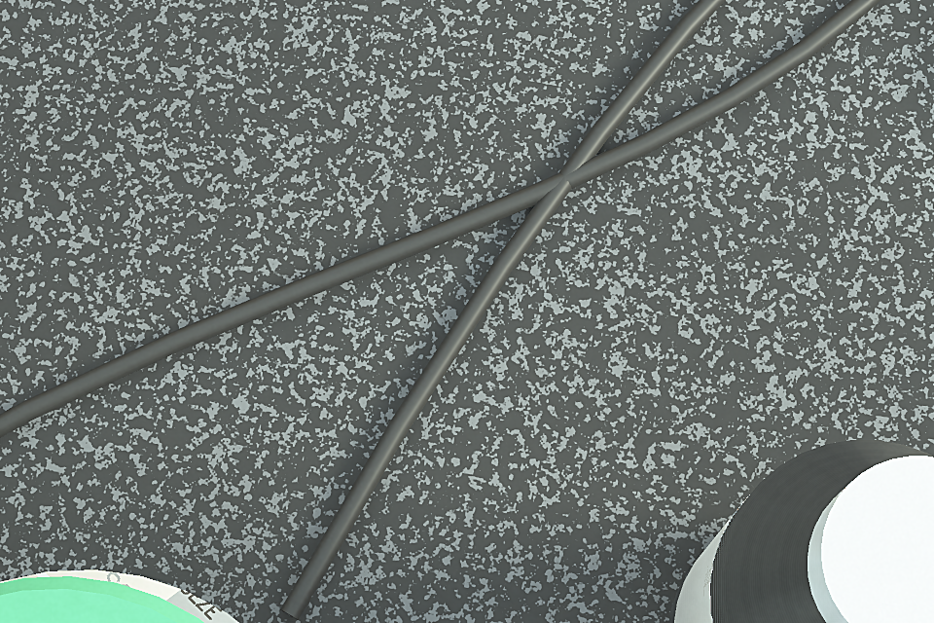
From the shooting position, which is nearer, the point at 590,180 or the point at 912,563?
the point at 912,563

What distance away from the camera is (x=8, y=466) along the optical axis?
44.0 cm

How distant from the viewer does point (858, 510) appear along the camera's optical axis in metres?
0.304

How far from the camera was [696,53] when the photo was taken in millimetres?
464

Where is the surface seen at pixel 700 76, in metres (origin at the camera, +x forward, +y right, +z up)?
(0.462, 0.052, 0.053)

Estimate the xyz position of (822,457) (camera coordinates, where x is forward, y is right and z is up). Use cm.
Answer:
(34.2, 5.9, -2.4)

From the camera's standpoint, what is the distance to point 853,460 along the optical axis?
1.100 ft

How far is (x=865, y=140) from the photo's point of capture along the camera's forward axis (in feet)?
1.504

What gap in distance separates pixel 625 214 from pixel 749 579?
0.137 meters

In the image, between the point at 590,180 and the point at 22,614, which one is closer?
the point at 22,614

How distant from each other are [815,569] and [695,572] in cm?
8.7

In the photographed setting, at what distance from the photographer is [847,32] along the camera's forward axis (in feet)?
1.525

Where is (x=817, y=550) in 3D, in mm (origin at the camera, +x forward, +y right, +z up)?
(306, 52, -35)

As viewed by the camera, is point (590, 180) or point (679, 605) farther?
point (590, 180)

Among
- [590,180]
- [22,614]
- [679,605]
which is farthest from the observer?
[590,180]

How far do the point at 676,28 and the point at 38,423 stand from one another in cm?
16.5

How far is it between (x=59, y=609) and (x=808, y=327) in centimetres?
21.2

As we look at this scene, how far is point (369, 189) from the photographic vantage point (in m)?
0.456

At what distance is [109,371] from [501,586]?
0.313ft

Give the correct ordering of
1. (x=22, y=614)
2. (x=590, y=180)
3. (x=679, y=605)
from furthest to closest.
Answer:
(x=590, y=180), (x=679, y=605), (x=22, y=614)

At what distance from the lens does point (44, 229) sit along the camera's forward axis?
1.488 ft

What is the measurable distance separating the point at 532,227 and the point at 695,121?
4.4 centimetres

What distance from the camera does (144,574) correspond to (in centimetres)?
43.5
